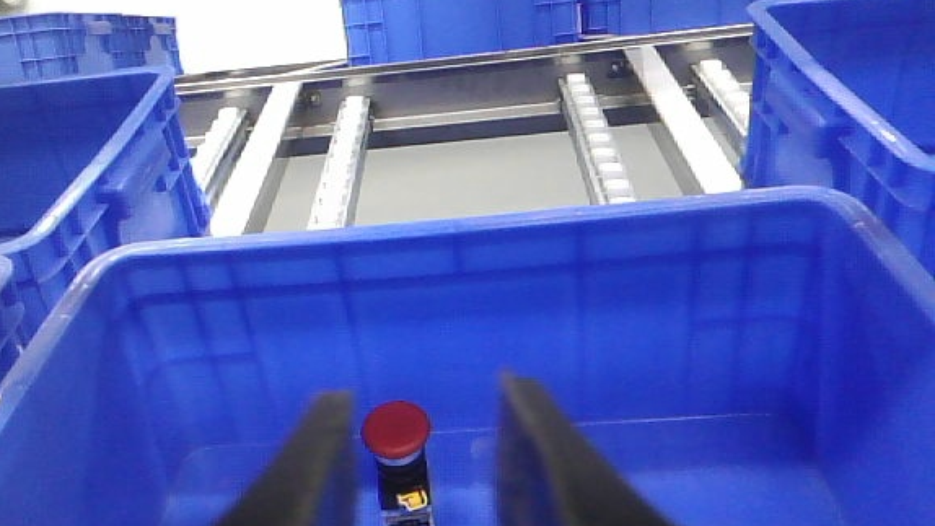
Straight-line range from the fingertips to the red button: 339mm.
